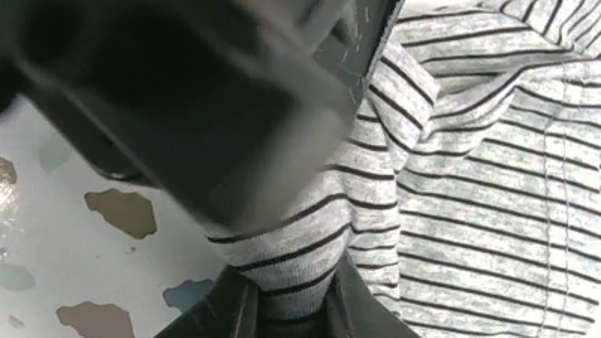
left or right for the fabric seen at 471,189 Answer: right
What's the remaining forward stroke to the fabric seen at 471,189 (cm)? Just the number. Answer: 2.0
